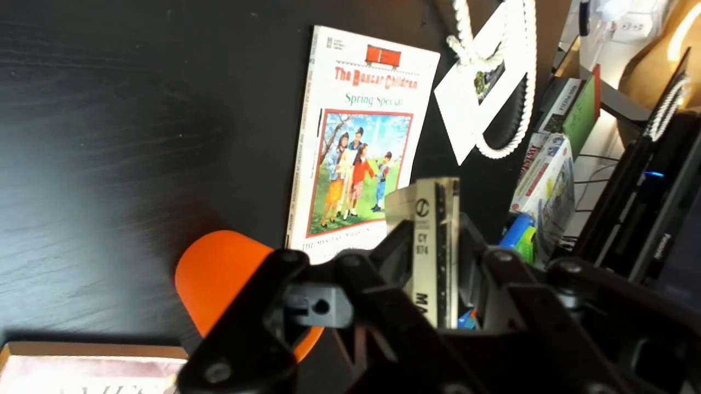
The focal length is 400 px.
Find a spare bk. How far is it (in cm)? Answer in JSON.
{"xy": [93, 377], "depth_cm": 23.9}
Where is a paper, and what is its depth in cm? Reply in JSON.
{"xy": [457, 109], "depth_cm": 45.2}
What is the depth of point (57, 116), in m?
0.195
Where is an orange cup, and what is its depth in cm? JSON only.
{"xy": [221, 274], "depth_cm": 23.9}
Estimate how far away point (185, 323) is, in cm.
29.2
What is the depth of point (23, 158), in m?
0.191
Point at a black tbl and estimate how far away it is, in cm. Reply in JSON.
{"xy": [109, 163], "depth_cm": 21.9}
